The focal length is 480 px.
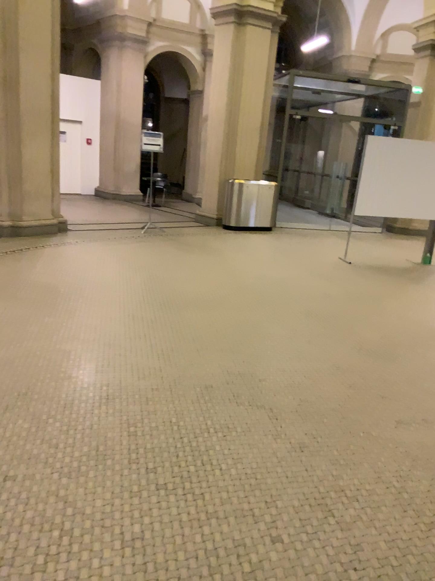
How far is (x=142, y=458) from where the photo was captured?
2346 mm

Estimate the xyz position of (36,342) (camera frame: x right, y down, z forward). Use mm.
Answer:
(-1337, 434, 3547)

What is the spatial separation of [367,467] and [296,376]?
1.02 m

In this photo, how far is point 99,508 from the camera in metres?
2.00

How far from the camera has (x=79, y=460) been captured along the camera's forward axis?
2.29 meters

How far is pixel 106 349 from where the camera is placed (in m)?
3.53

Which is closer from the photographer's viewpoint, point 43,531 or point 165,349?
point 43,531

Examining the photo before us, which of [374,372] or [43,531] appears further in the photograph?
[374,372]

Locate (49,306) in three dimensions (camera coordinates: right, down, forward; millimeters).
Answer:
(-1506, 201, 4320)

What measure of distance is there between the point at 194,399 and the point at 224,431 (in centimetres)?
37

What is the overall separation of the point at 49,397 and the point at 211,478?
45.0 inches

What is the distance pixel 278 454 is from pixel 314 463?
187mm

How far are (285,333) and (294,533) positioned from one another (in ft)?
7.63

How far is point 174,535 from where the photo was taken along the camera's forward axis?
6.22 feet

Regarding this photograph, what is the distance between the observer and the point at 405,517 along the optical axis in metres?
2.11

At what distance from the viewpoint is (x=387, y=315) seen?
4980mm

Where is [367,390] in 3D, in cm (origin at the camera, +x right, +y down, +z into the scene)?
(103, 73, 329)

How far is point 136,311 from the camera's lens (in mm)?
4391

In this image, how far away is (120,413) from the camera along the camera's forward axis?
2725mm

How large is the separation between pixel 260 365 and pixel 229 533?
1663 mm
